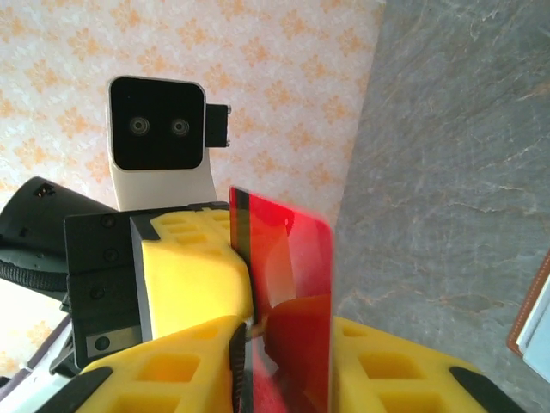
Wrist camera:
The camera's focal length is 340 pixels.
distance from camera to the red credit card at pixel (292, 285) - 2.9 in
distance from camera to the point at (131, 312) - 6.0 in
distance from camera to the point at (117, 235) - 5.8 in
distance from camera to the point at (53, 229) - 7.8 in
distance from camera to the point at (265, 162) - 26.8 in
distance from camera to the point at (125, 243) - 5.9 in
